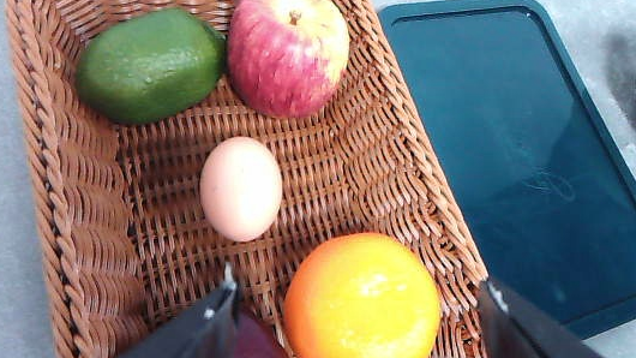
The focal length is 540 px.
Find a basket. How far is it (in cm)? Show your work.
Location: (79, 215)
Endpoints: (39, 232), (441, 171)
Span in the image = sqrt((441 - 39)**2 + (232 - 171)**2) = 407 px
True span ~ 19.8 cm
Distance = focal length * true span / span in the image = 540 * 19.8 / 407 = 26.3 cm
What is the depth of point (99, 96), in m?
0.285
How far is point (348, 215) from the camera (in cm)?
33.8
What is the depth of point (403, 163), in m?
0.315
